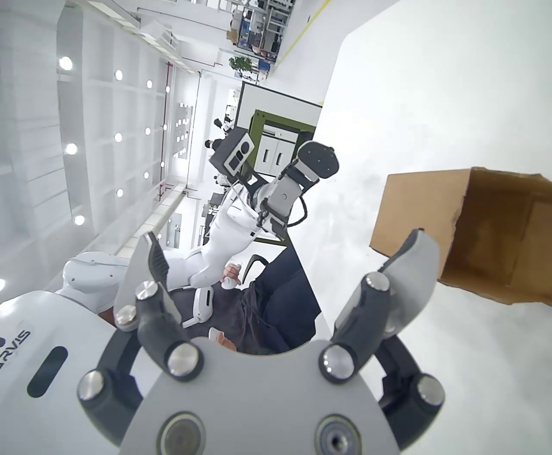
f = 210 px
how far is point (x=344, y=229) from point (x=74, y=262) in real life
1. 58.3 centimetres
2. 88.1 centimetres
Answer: 1. 58.3 centimetres
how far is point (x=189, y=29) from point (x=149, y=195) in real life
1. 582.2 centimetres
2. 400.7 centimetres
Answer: 2. 400.7 centimetres
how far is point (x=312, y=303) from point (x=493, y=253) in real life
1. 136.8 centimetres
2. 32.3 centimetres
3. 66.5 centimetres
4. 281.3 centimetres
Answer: 3. 66.5 centimetres
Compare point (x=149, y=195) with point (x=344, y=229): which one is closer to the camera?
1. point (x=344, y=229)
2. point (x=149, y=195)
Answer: 1. point (x=344, y=229)
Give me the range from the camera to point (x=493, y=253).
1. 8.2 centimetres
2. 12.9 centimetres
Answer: 2. 12.9 centimetres
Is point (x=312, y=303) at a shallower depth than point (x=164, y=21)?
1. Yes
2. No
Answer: 1. Yes
